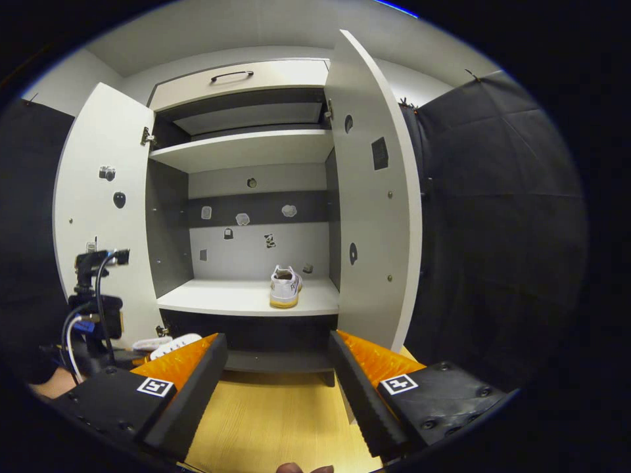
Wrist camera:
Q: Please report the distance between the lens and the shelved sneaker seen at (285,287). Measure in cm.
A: 47.0 cm
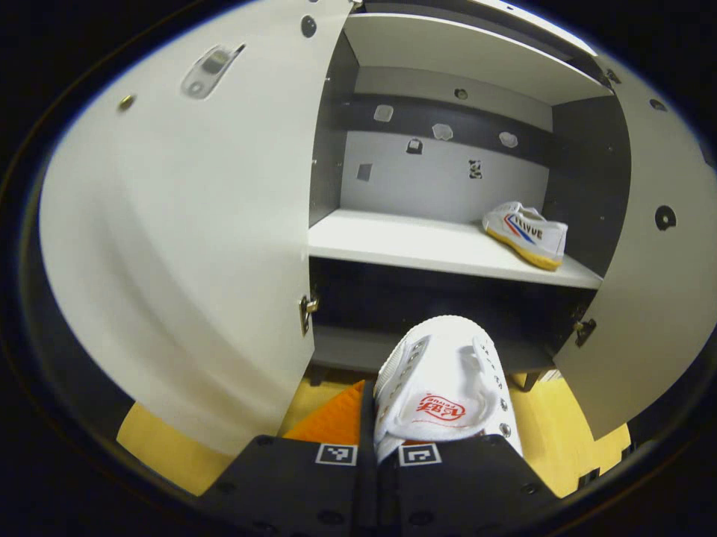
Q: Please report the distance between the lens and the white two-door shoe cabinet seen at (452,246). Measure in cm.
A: 32.3 cm
